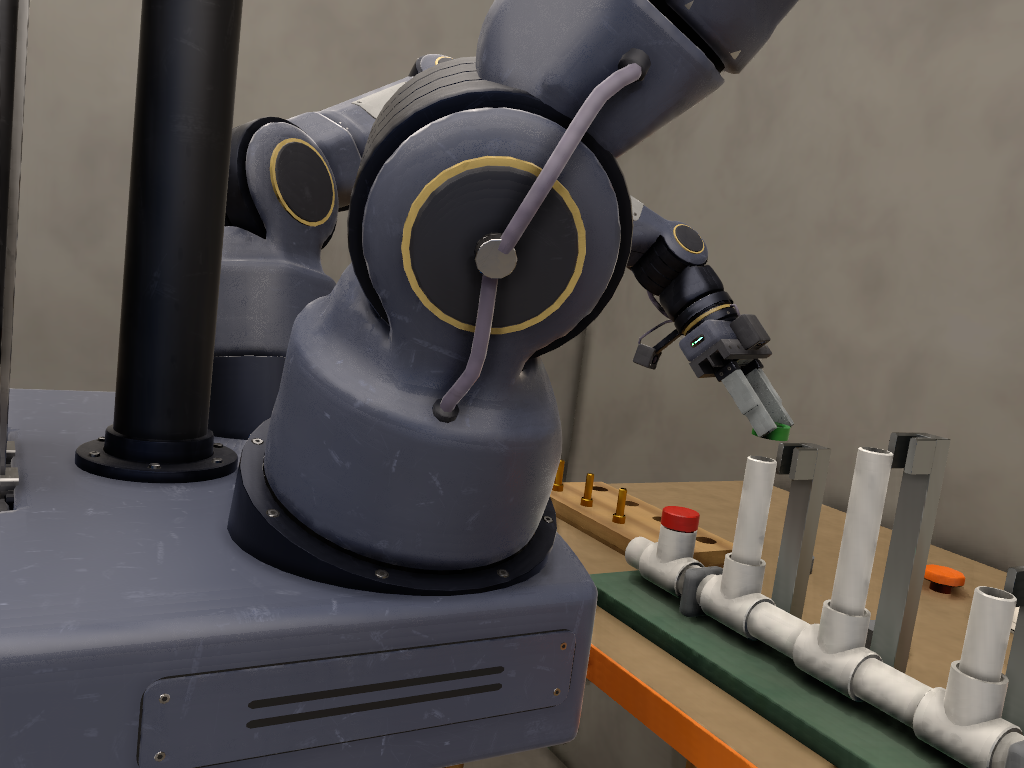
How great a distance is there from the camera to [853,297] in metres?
1.427

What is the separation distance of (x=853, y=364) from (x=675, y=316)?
0.537 meters

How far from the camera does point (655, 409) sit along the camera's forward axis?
1833mm

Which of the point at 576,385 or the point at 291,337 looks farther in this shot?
the point at 576,385

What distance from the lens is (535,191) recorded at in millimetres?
312

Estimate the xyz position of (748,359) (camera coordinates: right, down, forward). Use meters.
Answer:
(0.263, -0.027, 1.002)

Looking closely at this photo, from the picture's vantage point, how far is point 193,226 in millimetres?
495

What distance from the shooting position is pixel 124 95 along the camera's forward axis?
4.930 ft

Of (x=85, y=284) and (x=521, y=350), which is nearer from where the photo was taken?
(x=521, y=350)

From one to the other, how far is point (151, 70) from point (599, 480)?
1.602 meters

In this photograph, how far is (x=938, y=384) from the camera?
1.294 metres

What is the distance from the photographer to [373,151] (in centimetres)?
32.9

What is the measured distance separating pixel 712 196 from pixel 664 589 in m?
1.039

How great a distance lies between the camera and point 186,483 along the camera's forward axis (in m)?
0.499

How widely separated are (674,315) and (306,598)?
2.386 feet

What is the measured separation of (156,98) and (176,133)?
0.021 metres

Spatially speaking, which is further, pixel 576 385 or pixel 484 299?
pixel 576 385

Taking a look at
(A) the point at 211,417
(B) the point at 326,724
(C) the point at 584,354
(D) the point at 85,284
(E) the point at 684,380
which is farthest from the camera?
(C) the point at 584,354

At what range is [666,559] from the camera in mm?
859

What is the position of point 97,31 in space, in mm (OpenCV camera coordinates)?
(-676, -575, 1467)

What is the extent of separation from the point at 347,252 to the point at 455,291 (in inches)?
57.17

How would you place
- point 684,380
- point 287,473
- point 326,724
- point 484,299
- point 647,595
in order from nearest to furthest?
point 484,299, point 326,724, point 287,473, point 647,595, point 684,380

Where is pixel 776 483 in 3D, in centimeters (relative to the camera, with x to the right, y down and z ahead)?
(45.5, 17.1, 154.9)
